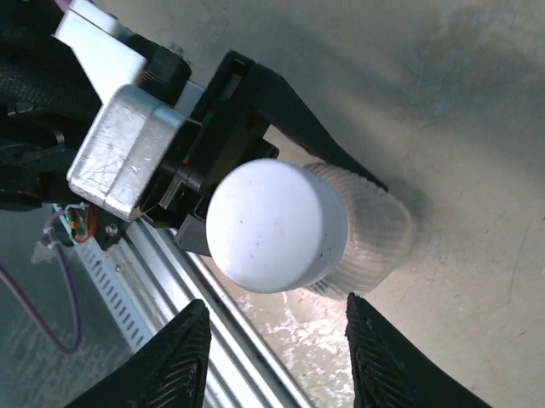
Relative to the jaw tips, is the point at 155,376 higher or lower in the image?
The point at 155,376 is lower in the image.
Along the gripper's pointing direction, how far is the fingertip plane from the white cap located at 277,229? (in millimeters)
About 12 mm, forward only.
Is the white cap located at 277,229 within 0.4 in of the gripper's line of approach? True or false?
False
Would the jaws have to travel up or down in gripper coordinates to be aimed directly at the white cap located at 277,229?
It's up in the gripper's frame.
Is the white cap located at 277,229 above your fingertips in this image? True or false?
True.
